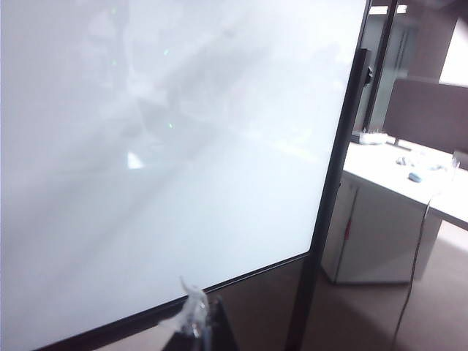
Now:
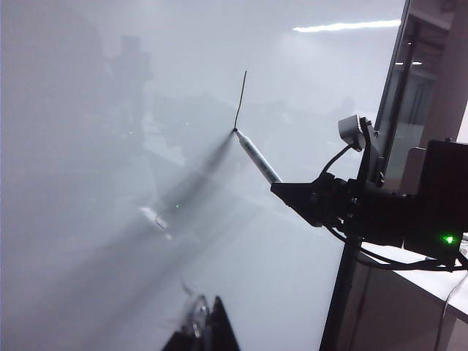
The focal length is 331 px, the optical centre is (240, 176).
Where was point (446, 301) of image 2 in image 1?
[428, 204]
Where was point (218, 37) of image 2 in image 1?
out of view
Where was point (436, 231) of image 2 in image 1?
moved
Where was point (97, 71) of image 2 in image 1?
out of view
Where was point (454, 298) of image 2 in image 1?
[436, 201]
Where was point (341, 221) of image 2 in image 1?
moved
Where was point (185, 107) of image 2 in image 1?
out of view
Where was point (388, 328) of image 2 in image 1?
[372, 248]
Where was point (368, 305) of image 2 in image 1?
[354, 227]
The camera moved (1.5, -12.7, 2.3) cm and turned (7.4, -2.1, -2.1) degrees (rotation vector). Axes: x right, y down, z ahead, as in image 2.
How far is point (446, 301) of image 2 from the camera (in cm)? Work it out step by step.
Match in image 1: (428, 204)
Lens distortion: small
Corrected for the turn = (428, 204) rotated by (-7.4, 2.1, 2.1) degrees = (447, 256)
Parallax in y = 256 - 301 = -45 px
Pixels from centre = 256 - 176 = 80 px
Depth = (focal length · move down - pixels from centre · move ahead) / parallax = (331 · (-12.7) - 80 · 2.3) / (-45) = (-4203.7 - 184) / (-45) = -4387.7 / (-45) = 97.5 cm
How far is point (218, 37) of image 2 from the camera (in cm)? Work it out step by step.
Match in image 1: out of view, so can't triangulate
Depth by eye ≈ 39.2 cm
